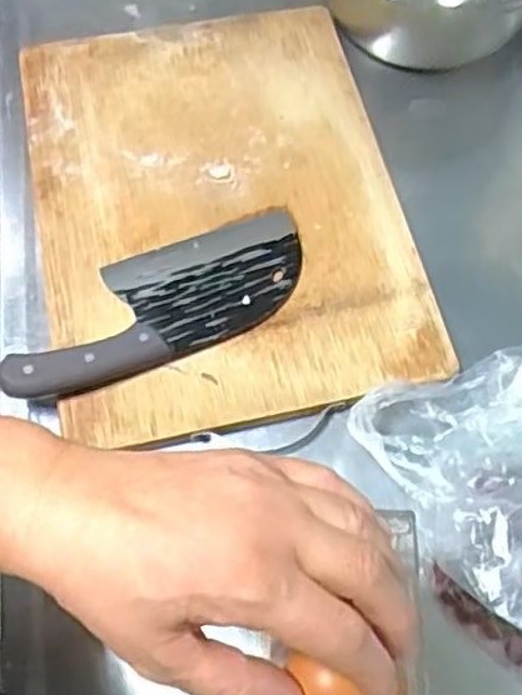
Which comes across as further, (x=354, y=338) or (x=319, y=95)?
(x=319, y=95)

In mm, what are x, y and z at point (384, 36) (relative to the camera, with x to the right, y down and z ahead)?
(117, -295, 705)

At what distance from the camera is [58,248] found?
0.607 metres

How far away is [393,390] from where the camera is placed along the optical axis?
0.537 metres

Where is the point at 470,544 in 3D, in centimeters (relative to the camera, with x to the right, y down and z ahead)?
(11.9, 11.2, 43.0)

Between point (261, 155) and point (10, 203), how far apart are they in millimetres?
217

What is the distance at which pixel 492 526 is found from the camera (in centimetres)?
43.3

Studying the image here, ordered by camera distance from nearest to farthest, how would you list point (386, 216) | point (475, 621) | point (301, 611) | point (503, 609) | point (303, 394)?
point (301, 611) < point (503, 609) < point (475, 621) < point (303, 394) < point (386, 216)

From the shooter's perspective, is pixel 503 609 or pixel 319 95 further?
pixel 319 95

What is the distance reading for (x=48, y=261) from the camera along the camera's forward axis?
1.978 feet

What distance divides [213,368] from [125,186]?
0.182 meters

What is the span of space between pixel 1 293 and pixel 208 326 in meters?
0.172

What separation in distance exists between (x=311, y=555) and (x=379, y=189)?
42.7 centimetres

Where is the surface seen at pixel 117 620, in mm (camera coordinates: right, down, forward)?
(-51, 96, 273)

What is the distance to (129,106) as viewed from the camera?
0.676 m

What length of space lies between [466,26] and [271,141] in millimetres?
212

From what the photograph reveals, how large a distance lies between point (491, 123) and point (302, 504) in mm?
565

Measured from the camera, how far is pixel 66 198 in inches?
24.62

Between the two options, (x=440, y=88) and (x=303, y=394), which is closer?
(x=303, y=394)

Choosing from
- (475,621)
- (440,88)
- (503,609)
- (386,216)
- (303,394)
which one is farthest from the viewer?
(440,88)

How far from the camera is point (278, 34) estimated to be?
714 mm

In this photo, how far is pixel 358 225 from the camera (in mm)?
620

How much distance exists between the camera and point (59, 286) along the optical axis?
58.9 centimetres
